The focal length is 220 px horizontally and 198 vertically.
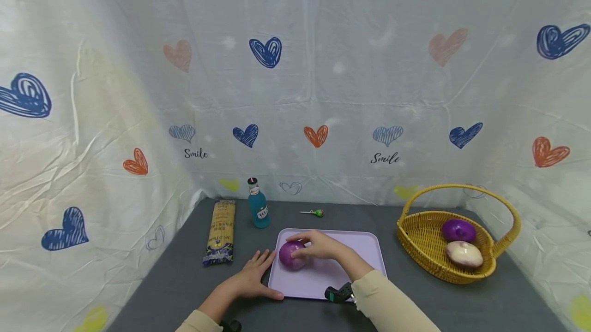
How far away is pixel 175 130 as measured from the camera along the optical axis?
0.68 metres

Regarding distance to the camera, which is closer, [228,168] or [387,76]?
[387,76]

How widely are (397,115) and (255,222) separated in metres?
0.55

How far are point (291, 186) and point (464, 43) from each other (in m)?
0.62

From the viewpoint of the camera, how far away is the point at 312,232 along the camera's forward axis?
567mm

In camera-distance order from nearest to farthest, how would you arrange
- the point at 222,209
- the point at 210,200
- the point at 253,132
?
1. the point at 253,132
2. the point at 222,209
3. the point at 210,200

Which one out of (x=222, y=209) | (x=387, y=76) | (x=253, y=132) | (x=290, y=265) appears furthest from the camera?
(x=222, y=209)

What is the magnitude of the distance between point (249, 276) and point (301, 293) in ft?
0.45

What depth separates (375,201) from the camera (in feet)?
2.58

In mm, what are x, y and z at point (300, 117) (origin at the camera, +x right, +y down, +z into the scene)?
(6, -150, 613)

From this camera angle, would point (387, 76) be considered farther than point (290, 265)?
No

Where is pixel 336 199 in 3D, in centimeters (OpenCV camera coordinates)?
(14.1, 14.1, 81.1)

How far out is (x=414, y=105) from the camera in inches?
22.15

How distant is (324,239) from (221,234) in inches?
13.27

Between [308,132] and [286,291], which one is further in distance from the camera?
[308,132]

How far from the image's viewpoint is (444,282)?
558mm

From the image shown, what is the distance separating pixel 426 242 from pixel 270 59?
69.9 centimetres

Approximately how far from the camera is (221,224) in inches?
27.77

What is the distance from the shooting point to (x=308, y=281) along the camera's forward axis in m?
0.57

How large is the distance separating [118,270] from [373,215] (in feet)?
2.39

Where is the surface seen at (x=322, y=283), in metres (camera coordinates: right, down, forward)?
(0.063, 0.336, 0.559)

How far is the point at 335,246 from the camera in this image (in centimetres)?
51.4

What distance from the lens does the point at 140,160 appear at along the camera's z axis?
1.911ft
